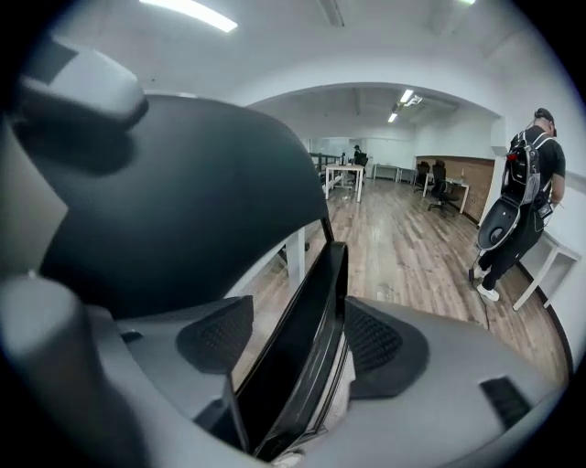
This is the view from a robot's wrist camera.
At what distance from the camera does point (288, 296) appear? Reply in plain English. About 40.3 inches.
